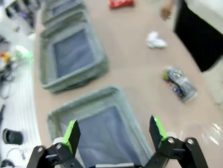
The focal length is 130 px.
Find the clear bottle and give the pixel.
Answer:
(206, 130)

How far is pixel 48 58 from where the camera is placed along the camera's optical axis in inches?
19.39

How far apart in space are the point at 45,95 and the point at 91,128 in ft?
0.724

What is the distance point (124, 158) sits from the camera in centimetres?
31.3

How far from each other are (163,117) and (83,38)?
1.366 ft

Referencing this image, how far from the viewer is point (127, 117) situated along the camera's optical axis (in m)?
0.324

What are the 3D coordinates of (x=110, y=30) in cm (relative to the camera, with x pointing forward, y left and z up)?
(50.0, 0.5, 21.6)

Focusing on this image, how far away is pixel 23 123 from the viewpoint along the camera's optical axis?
0.565 metres

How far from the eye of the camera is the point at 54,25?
18.66 inches

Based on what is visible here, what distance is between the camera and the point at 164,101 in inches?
14.25

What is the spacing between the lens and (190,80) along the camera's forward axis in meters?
0.369

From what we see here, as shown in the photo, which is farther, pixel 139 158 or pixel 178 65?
pixel 178 65

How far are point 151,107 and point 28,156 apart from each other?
2.056 ft

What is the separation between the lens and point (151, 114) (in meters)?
0.355

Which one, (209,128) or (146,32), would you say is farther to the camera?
(146,32)

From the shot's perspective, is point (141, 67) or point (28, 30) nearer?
point (141, 67)

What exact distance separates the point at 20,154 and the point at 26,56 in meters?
0.619

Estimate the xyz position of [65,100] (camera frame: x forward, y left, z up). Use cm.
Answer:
(41.7, 15.5, -5.4)
